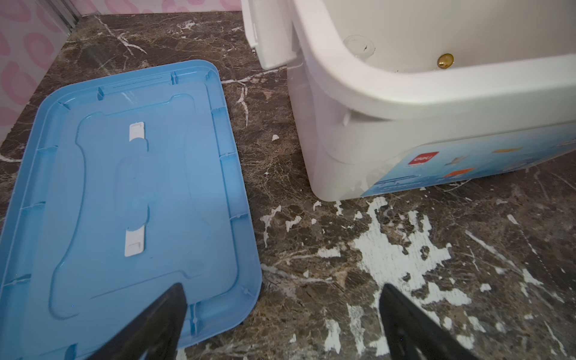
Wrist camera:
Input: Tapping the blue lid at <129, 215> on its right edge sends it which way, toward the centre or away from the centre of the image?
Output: away from the centre
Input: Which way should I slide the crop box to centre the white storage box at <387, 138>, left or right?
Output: right
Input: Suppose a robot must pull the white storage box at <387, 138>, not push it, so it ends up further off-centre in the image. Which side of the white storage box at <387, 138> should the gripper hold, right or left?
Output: right
